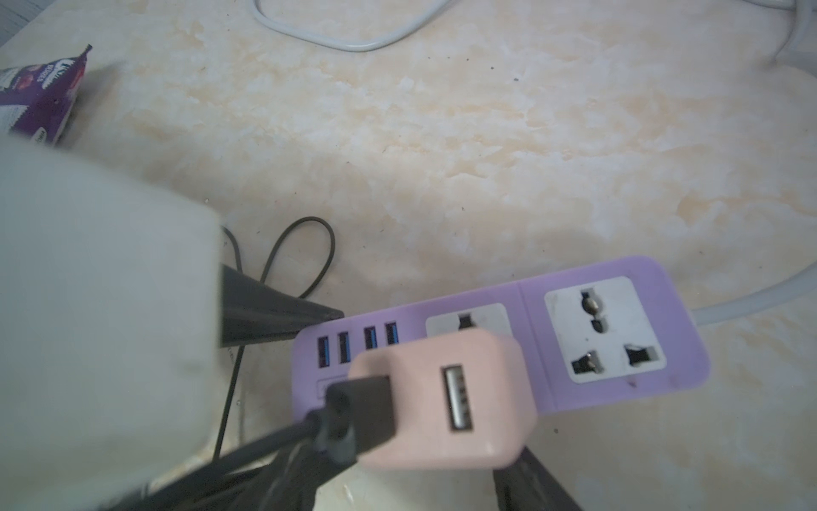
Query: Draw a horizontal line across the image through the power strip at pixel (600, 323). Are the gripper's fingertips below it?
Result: Yes.
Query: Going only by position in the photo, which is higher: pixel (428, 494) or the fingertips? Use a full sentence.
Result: The fingertips are higher in the photo.
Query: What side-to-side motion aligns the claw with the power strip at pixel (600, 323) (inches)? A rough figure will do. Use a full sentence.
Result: To line the gripper up with the power strip at pixel (600, 323), it needs to move 3 in to the right.
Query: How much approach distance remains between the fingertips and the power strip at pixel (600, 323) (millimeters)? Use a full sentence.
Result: In the pointing direction, the distance still to close between the jaws and the power strip at pixel (600, 323) is 20 mm.
